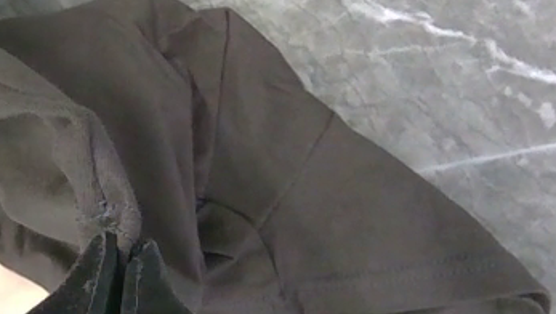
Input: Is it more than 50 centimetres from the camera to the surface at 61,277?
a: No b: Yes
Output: a
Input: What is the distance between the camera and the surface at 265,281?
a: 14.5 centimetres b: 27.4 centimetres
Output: b
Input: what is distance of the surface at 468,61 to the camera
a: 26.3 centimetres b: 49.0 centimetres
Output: a
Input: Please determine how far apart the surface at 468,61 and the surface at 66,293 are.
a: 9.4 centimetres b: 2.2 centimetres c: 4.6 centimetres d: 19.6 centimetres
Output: d
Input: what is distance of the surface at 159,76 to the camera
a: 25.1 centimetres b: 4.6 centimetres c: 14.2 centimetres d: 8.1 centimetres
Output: a
